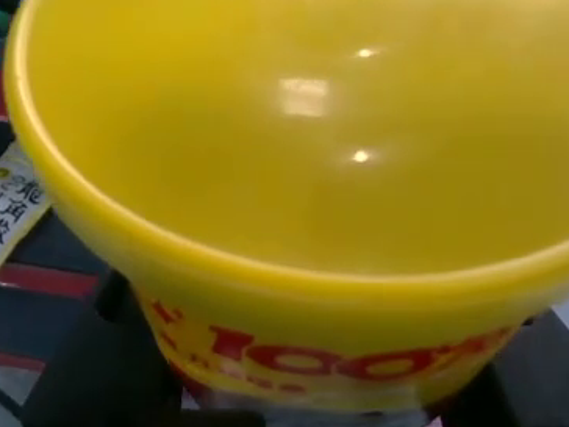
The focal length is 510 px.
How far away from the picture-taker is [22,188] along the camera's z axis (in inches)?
30.57

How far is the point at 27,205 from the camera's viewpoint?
761 mm

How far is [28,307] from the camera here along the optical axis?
1.11 meters

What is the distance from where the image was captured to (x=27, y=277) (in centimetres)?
75.1
